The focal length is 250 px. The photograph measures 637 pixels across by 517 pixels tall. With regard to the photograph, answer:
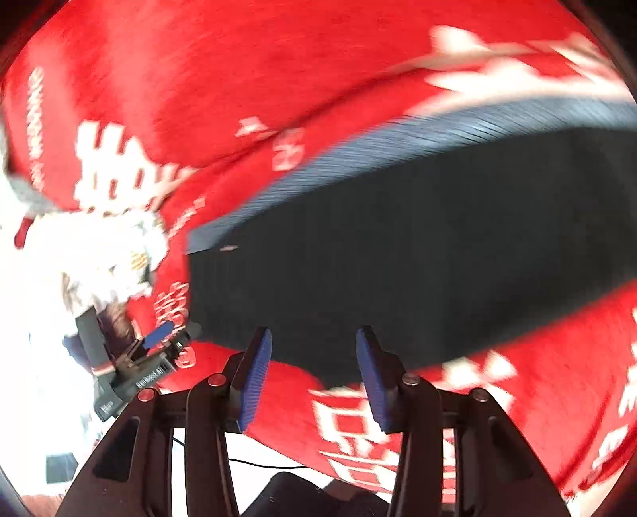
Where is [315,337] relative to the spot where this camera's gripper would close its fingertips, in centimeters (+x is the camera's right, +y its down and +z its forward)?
(-0.1, 3.2, 11.1)

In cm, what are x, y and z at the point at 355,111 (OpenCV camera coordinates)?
(4.4, -17.2, 22.4)

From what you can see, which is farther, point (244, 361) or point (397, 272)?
point (397, 272)

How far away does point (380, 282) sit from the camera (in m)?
0.202

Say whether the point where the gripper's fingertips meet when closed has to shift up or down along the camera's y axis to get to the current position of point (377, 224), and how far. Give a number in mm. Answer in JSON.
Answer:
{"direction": "up", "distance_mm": 76}

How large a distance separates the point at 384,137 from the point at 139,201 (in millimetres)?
480

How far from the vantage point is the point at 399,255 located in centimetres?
19.3

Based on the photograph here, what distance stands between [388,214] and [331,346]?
5.25 inches

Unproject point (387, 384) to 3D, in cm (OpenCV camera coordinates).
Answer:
(2.5, 4.0, 7.6)

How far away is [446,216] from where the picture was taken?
0.554 feet

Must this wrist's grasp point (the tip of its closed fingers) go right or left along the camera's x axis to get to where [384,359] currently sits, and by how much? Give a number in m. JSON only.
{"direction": "right", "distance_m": 0.026}

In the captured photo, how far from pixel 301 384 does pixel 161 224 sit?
464 millimetres

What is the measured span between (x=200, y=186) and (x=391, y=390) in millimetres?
443

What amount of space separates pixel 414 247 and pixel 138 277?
0.580 metres

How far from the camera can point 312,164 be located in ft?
0.834

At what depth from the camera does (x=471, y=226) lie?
0.154 meters

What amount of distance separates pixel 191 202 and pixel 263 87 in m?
0.286

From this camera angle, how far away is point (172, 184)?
0.401 metres

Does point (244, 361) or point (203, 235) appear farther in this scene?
point (203, 235)

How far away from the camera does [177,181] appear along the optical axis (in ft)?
1.305

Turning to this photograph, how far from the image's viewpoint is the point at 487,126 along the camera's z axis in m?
0.144

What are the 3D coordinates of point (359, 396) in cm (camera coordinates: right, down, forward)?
(4.2, 12.1, 20.7)

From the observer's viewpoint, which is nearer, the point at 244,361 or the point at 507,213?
the point at 244,361

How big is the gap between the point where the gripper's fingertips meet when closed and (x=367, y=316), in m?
0.090

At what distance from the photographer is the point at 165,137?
0.851 ft

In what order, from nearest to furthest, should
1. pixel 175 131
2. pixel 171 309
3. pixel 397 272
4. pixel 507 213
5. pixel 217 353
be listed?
pixel 507 213, pixel 397 272, pixel 175 131, pixel 217 353, pixel 171 309

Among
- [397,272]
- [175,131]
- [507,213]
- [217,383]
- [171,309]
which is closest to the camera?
[217,383]
